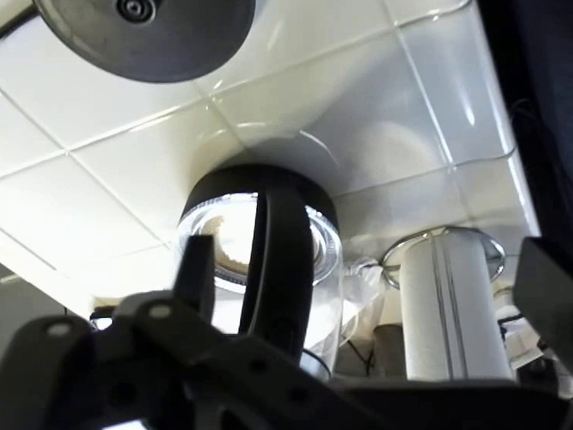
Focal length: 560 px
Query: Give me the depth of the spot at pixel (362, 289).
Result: Approximately 579 mm.
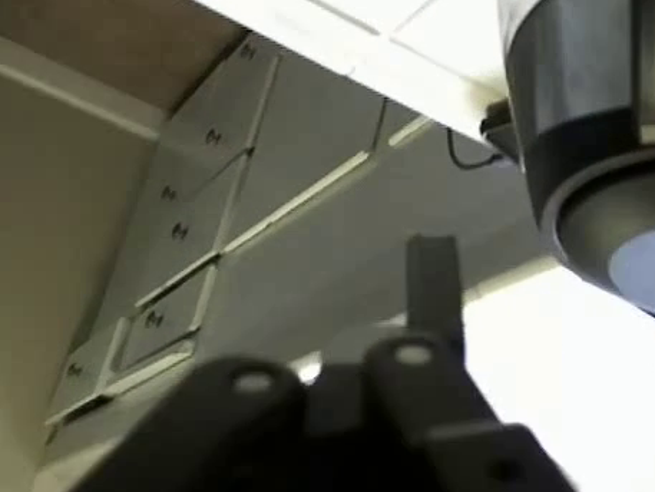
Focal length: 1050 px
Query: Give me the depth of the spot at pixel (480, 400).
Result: Approximately 117 mm.
